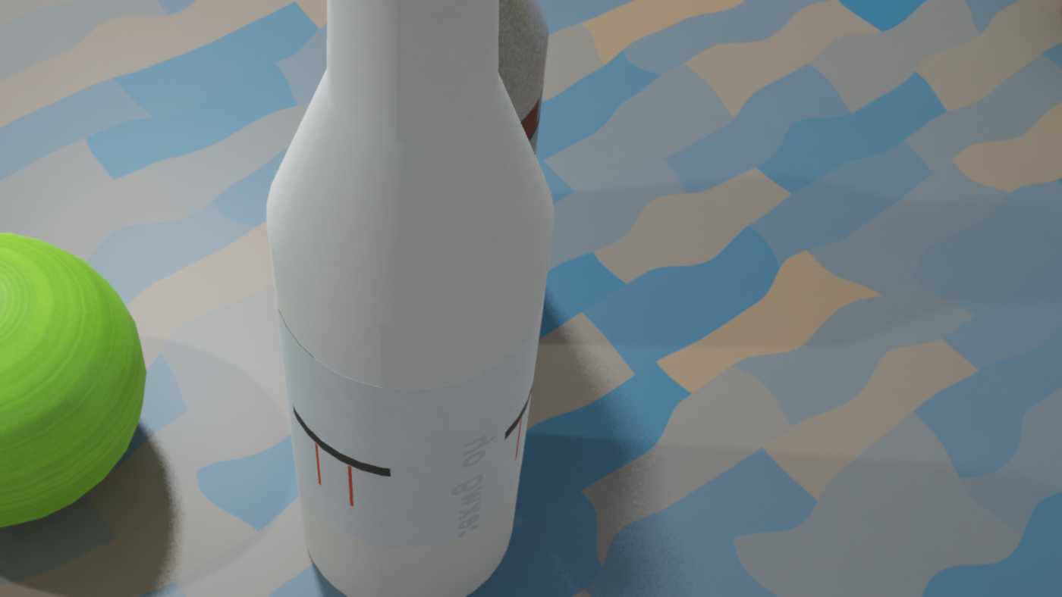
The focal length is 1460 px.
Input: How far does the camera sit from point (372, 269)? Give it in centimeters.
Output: around 28.0 cm
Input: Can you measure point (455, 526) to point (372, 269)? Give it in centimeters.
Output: around 10.5 cm
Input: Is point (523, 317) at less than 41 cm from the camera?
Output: yes
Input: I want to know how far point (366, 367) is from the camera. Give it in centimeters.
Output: around 30.1 cm
